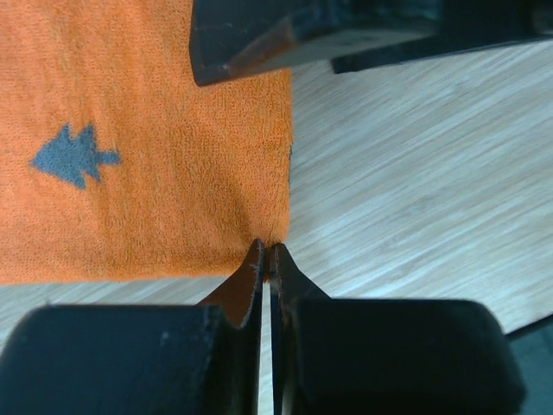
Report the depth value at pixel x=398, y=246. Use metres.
about 0.167 m
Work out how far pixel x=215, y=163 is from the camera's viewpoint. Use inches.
about 5.9 in
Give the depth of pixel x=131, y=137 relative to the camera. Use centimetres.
about 14.7 cm
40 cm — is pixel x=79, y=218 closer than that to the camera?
yes
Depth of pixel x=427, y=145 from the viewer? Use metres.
about 0.153 m
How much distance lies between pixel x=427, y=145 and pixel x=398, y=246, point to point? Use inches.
about 2.0 in
